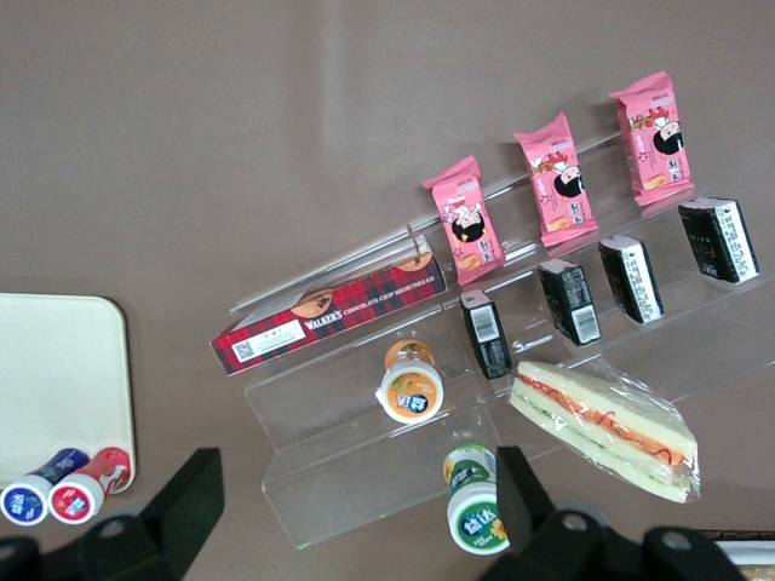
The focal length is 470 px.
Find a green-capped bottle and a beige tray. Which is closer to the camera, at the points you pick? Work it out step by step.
Green-capped bottle: pixel (476, 507), depth ≈ 36.0 cm
Beige tray: pixel (61, 375), depth ≈ 59.3 cm
Comparison: 36.0 < 59.3
Closer to the camera: green-capped bottle
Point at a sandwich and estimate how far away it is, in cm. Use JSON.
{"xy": [602, 416], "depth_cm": 36.4}
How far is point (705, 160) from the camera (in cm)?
52.7
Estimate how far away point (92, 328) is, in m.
0.580
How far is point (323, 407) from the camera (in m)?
0.572
